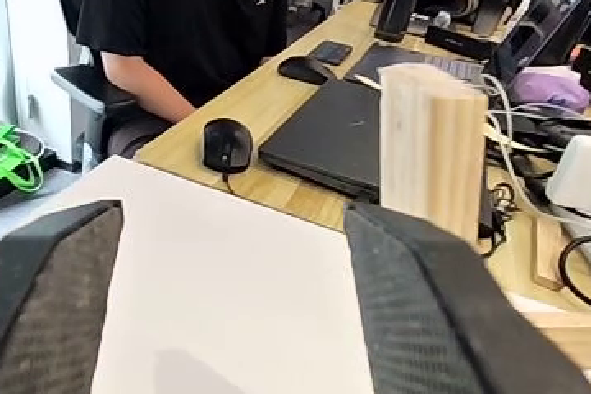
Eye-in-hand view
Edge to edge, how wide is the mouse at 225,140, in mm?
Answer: Approx. 57mm.
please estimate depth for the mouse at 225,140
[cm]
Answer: Approx. 56.9cm.
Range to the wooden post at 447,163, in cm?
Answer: Approx. 15.7cm.
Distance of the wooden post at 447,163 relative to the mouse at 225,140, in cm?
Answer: Approx. 42.4cm.
